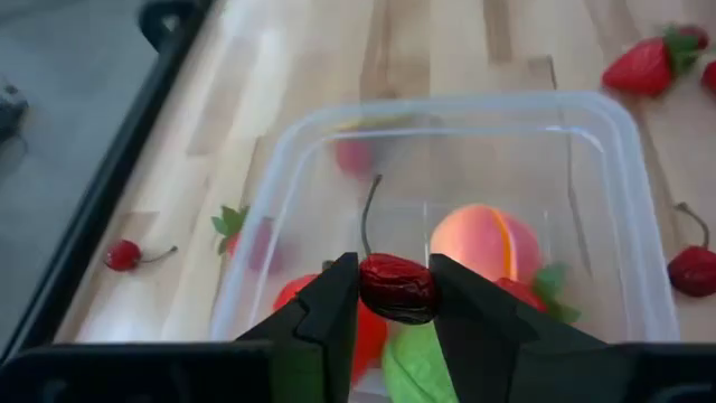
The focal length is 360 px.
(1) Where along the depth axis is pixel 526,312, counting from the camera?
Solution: It's about 6.9 cm away.
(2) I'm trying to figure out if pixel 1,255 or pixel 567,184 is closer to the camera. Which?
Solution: Going with pixel 567,184.
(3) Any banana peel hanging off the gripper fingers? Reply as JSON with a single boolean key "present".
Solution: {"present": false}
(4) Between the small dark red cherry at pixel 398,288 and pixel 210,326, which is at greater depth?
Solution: It would be pixel 210,326.
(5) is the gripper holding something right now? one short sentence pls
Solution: Yes, it's holding something.
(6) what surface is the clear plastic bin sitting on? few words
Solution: light wooden tabletop
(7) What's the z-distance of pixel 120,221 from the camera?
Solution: It's 31.1 cm away.
